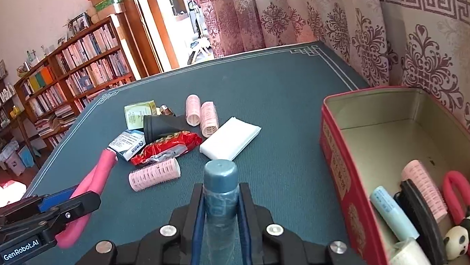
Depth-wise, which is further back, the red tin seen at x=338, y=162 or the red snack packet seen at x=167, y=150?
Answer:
The farther one is the red snack packet.
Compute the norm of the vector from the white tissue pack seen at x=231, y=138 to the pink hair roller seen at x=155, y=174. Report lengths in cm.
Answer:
They're about 11.4 centimetres apart.
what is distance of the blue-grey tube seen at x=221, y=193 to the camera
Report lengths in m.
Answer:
The blue-grey tube seen at x=221, y=193 sits about 0.101 metres away.
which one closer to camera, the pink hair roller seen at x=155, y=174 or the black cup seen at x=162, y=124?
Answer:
That's the pink hair roller.
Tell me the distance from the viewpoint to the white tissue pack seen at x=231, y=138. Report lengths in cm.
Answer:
It's roughly 29.1 centimetres from the lens.
